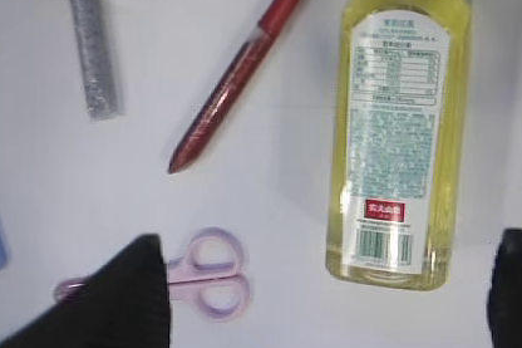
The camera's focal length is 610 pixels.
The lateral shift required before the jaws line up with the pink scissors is 7.5 centimeters to the left.
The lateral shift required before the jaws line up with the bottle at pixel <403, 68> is 3.6 centimeters to the right.
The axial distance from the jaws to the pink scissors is 19.6 centimeters.
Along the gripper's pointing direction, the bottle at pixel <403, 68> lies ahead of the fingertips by 15.2 centimeters.
